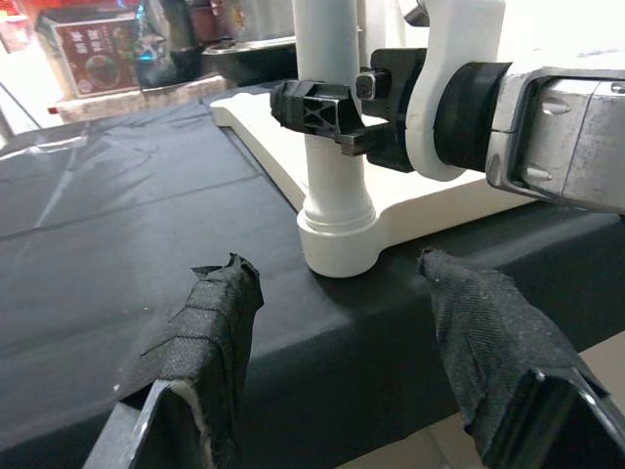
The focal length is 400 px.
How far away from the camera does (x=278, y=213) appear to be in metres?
0.350

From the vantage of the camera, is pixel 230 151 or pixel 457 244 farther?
pixel 230 151

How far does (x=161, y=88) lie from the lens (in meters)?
1.196

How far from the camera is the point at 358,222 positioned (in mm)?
238

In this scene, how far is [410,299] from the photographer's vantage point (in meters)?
0.228

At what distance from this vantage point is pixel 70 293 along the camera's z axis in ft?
0.909

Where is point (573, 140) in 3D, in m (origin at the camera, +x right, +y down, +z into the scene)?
(0.081, -0.030, 0.123)

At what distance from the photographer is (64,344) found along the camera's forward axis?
9.03 inches

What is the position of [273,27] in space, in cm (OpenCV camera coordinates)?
(-9.6, -47.7, 91.0)

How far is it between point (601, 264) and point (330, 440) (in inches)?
8.54

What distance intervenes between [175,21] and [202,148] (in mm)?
847

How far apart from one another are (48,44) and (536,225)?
133.0cm

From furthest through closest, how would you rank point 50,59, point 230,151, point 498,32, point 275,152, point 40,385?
point 50,59 > point 230,151 > point 275,152 > point 40,385 > point 498,32

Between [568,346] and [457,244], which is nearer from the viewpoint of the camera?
[568,346]

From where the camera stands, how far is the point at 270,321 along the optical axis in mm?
226

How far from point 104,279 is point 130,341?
83 mm

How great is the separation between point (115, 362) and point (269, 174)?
0.270m

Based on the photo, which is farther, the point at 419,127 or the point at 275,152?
the point at 275,152

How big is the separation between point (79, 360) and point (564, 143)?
0.249 metres

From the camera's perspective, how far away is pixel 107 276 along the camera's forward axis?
291 millimetres

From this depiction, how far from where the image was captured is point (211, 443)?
0.067 m

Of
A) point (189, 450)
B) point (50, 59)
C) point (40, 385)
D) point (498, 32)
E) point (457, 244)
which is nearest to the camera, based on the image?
point (189, 450)

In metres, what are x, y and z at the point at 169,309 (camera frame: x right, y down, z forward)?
(-0.092, 0.047, 0.248)
